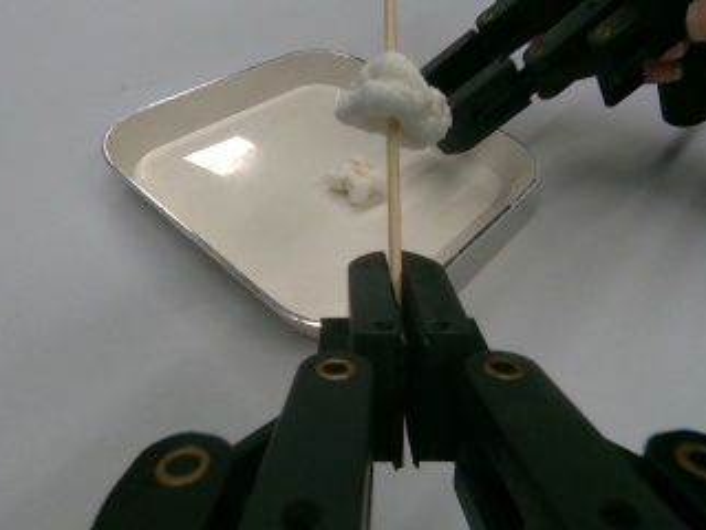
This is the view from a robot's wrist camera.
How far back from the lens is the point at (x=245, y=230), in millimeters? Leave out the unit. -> 193
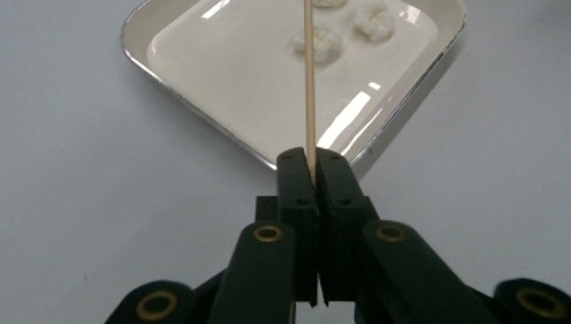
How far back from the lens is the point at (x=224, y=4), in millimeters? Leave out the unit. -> 219
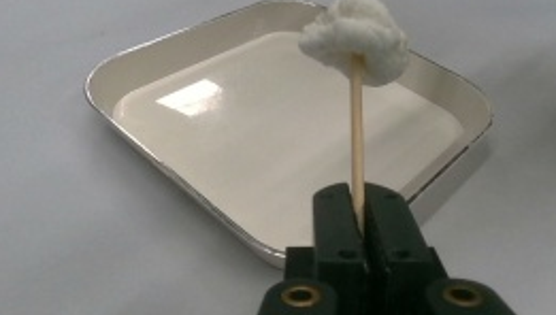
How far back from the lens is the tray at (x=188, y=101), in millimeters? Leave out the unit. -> 234
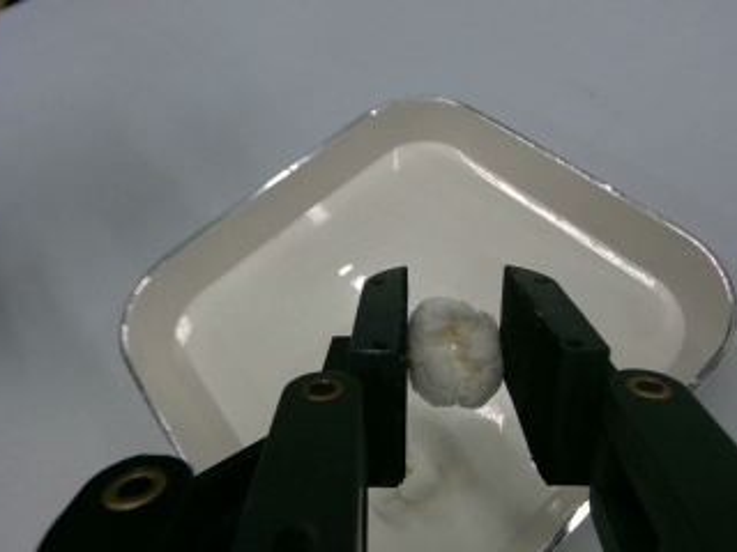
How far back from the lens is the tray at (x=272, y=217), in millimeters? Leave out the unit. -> 198
